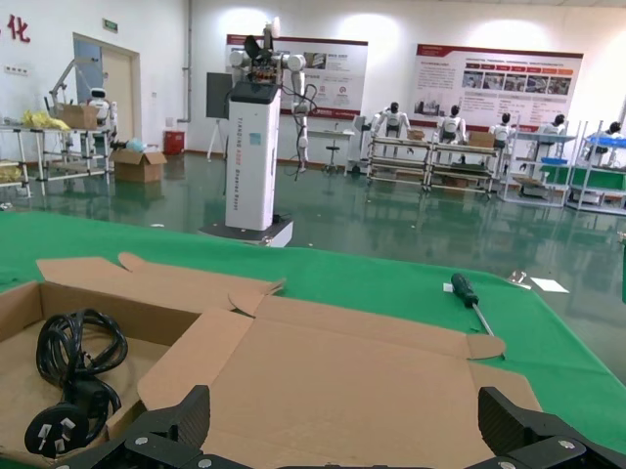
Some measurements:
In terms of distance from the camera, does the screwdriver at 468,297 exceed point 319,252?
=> No.
